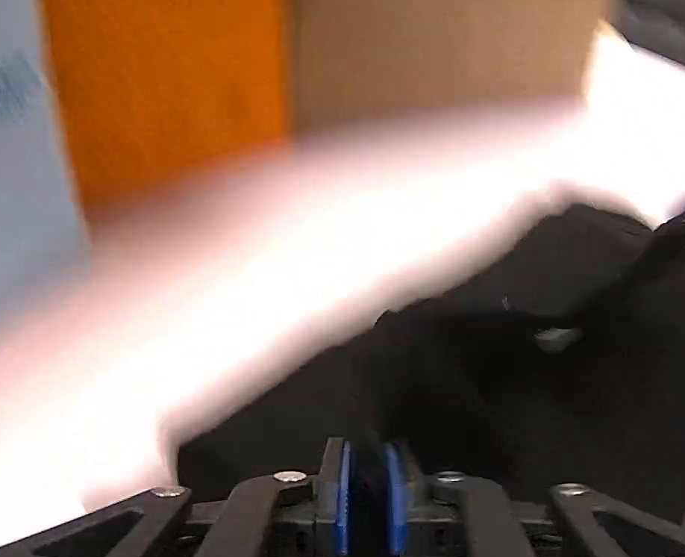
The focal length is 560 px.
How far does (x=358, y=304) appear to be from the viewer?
1.133 feet

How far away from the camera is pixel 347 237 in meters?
0.402

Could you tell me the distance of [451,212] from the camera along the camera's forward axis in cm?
43.3

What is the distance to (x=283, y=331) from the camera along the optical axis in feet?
1.068

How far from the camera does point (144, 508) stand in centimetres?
8.7

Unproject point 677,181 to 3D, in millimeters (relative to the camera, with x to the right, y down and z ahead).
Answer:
(351, -111, 512)

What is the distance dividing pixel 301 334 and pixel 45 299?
182mm

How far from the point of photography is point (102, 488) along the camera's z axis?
241 mm

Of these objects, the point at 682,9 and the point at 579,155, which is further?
the point at 682,9

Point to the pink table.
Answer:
(224,250)

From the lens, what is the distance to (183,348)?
1.033 ft

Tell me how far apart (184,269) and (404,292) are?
148 millimetres

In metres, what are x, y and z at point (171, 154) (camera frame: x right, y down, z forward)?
(-0.130, -0.097, 0.409)

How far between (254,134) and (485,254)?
207 millimetres

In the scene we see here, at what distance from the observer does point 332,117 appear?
0.475 meters

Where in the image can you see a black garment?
(545, 399)

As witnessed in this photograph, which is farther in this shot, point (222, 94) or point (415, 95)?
point (415, 95)

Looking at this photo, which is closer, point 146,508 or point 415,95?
point 146,508

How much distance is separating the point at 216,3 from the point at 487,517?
379 millimetres
